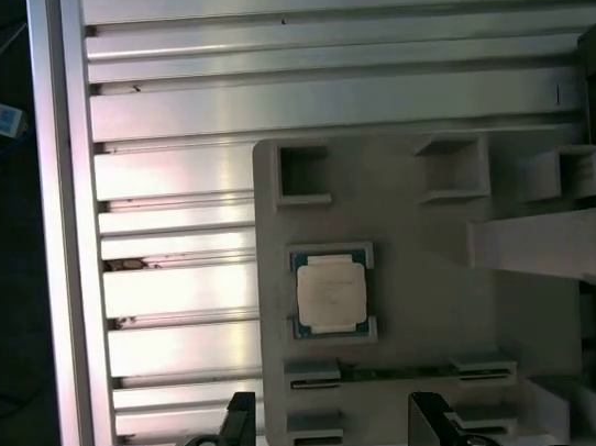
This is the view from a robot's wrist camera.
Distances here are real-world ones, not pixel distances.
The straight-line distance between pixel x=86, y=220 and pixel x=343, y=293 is 178 millimetres.
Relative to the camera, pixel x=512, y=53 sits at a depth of 300 millimetres.
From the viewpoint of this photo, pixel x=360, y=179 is 289 millimetres away.
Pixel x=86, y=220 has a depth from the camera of 293 millimetres.
